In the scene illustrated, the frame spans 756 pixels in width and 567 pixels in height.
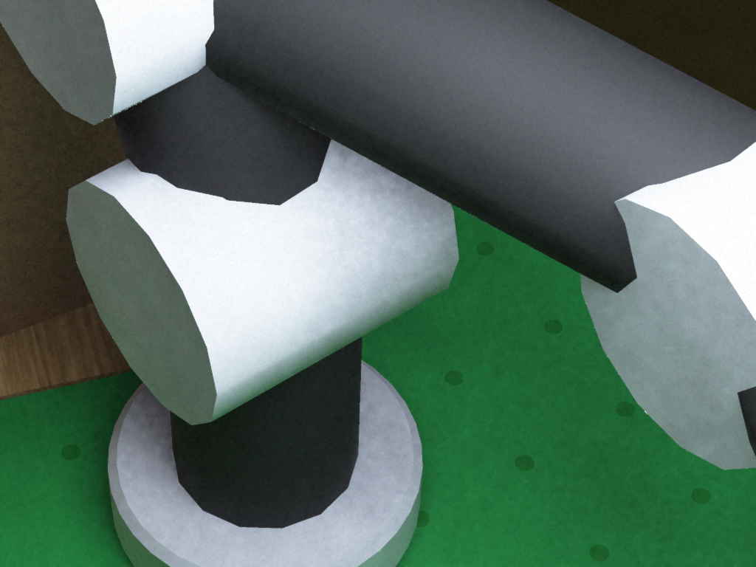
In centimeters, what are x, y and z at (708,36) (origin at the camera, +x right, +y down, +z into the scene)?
(30.3, -22.7, 222.2)

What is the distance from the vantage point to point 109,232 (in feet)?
2.896

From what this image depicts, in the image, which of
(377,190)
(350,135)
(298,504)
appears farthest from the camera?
(298,504)

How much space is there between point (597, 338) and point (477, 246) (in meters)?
0.076

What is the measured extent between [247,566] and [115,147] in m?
0.192

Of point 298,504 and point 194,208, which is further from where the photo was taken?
point 298,504

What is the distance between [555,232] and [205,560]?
25.6 centimetres

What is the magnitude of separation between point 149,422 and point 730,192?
34.0 centimetres

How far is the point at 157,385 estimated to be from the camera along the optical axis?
91.9 cm

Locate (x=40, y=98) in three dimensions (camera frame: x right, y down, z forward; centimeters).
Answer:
(-13.9, -7.6, 99.8)

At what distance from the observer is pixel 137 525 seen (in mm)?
998

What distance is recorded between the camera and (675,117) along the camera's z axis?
0.798 metres

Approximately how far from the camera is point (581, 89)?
2.617 ft

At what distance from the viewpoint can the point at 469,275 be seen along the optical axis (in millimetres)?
1131

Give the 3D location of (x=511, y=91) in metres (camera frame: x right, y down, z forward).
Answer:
(0.044, -0.063, 0.798)

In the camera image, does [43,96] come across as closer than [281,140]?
No

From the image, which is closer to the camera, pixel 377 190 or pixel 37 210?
pixel 377 190

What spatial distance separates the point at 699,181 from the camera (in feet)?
2.579

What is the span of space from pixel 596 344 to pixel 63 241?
246 mm

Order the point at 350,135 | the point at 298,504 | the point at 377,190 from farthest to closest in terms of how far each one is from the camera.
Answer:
the point at 298,504 > the point at 377,190 > the point at 350,135

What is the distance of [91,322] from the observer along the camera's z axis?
1.104 meters

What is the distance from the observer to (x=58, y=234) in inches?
41.93

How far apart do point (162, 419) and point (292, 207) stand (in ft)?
0.638
